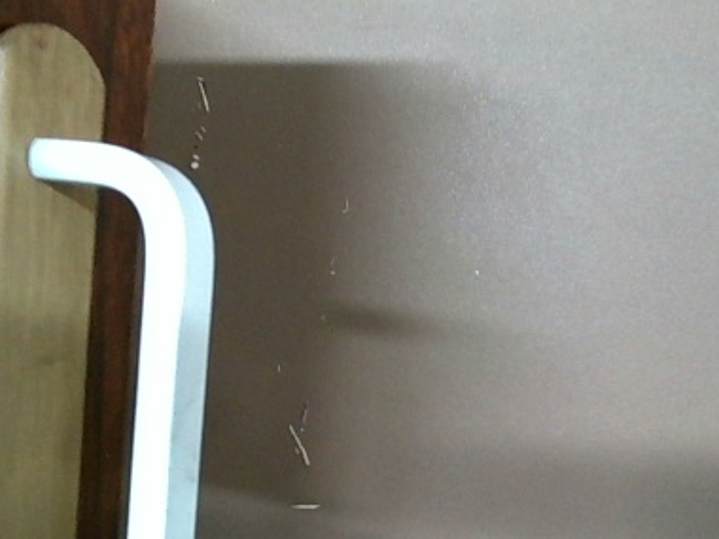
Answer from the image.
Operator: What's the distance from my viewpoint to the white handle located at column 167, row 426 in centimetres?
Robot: about 12.9cm
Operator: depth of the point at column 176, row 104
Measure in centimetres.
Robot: about 30.2cm
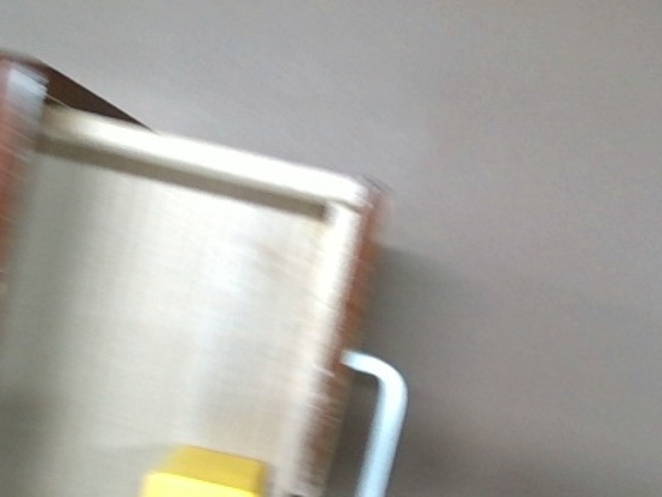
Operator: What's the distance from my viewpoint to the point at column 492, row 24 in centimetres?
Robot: about 46.4cm
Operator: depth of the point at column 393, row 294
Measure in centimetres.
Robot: about 46.5cm
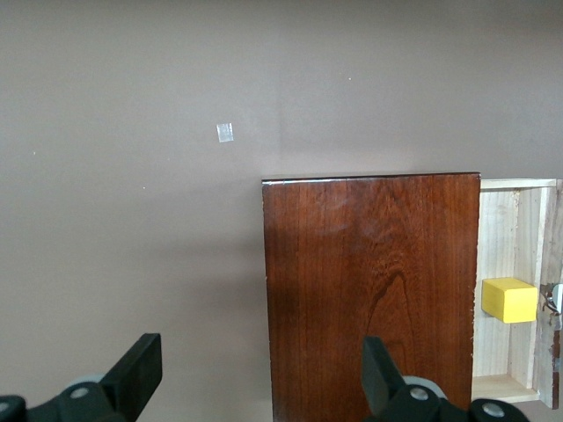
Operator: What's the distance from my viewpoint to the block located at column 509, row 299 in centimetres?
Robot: about 46.6cm
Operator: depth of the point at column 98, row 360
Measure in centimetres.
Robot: about 61.0cm
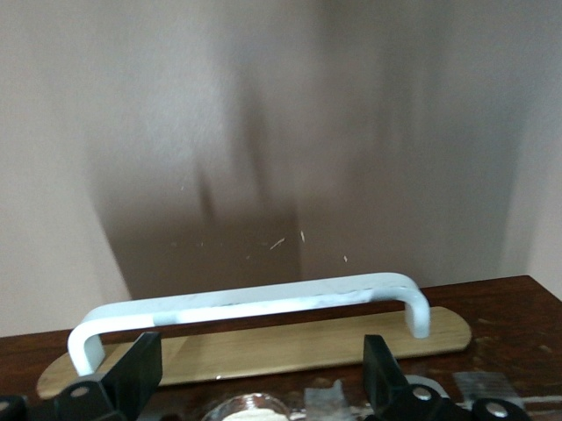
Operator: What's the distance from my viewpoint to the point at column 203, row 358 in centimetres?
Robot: about 17.9cm
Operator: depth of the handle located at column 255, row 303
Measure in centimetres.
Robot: about 16.4cm
